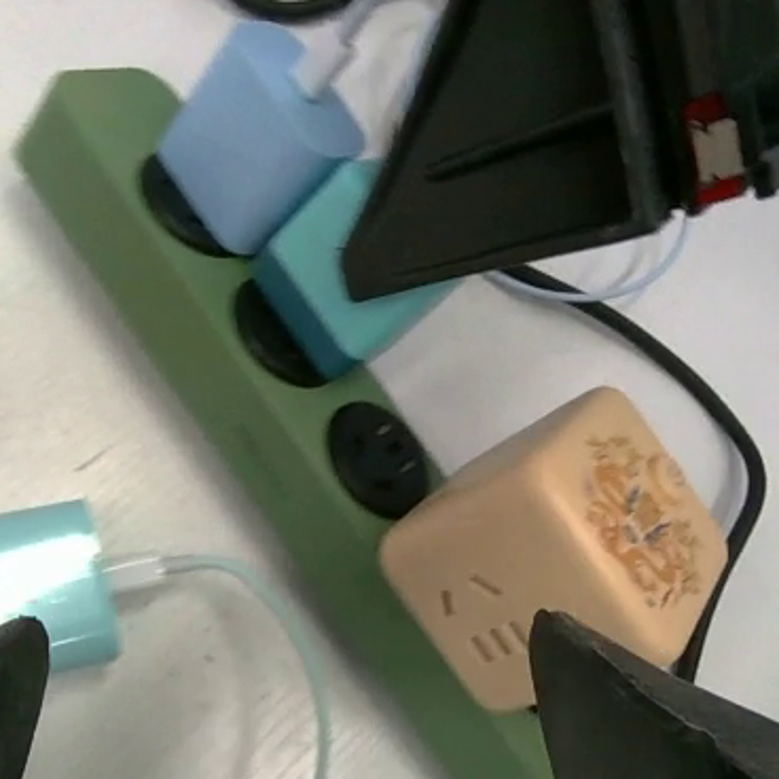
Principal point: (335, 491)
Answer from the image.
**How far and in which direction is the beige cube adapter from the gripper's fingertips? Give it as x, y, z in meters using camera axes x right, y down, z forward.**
(0.060, -0.018, 0.028)

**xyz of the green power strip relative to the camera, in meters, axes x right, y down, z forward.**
(-0.065, -0.096, 0.221)

